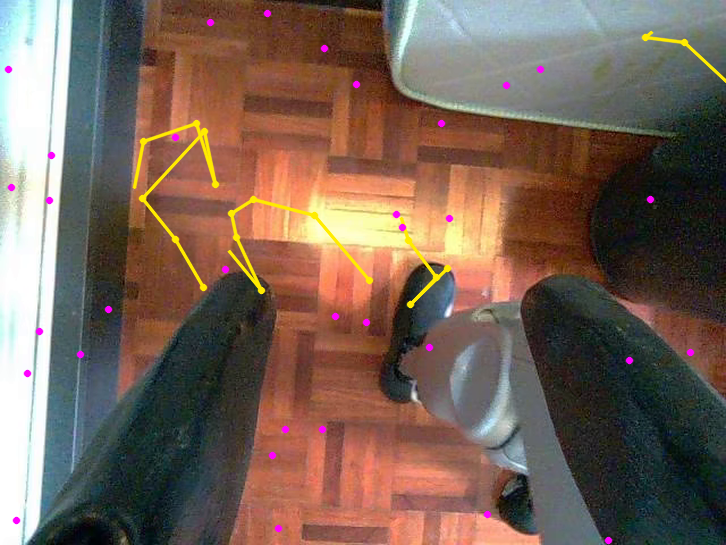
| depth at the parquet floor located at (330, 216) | 636 mm |
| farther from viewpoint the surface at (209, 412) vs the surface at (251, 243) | The surface at (251, 243) |
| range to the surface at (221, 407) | 66 mm |
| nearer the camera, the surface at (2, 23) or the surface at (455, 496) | The surface at (2, 23) |
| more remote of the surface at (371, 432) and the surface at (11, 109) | The surface at (371, 432) |
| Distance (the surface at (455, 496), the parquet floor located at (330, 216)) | 438 mm |
